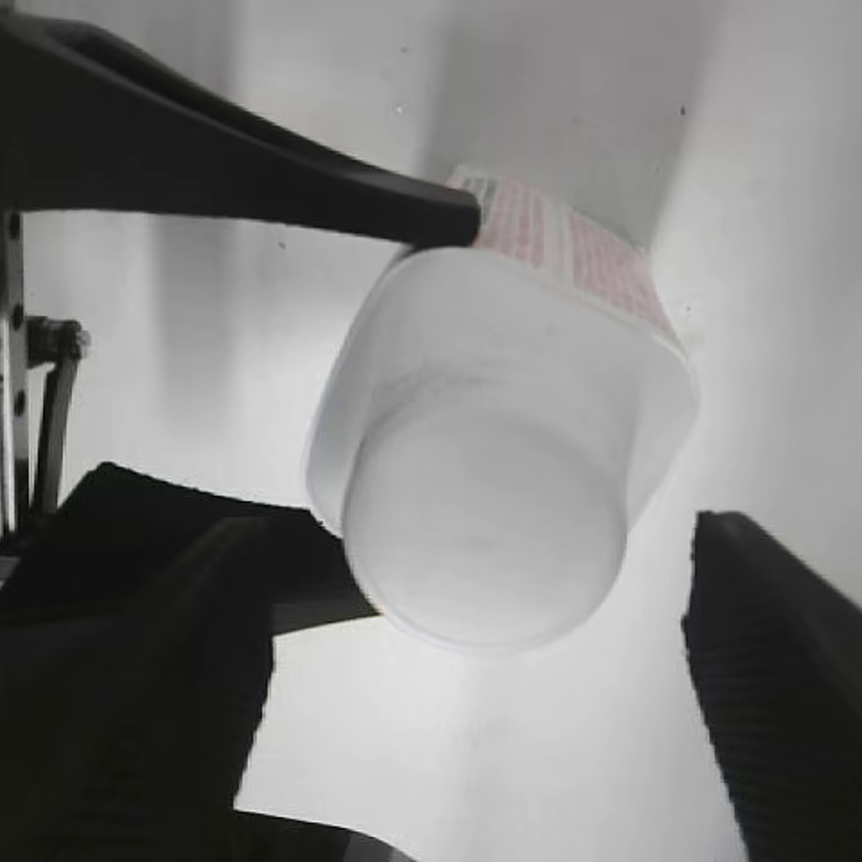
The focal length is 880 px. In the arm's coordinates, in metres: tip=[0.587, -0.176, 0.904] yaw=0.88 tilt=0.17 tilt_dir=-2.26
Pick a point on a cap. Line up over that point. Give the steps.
Cap: at (487, 512)
Going straight down, the gripper lands at: (482, 583)
Gap right in the picture ≈ 0.000 m
Gap up in the picture ≈ 0.011 m
Picture right, in the arm's axes = (cos(yaw), sin(yaw)) = (cos(0.88), sin(0.88)) = (0.637, 0.771)
Picture up, in the arm's axes = (-sin(yaw), cos(yaw)) = (-0.771, 0.637)
Move = gap right × picture right + gap up × picture up = 0.000 × (0.637, 0.771) + 0.011 × (-0.771, 0.637) = (-0.008, 0.007) m
Target = tip + move = (0.587, -0.176) + (-0.008, 0.007) = (0.579, -0.169) m
Distance to move = √((-0.008)² + 0.007²) = 0.011 m
Lined up before the move (within 0.02 m)? 0.011 < 0.02, so yes
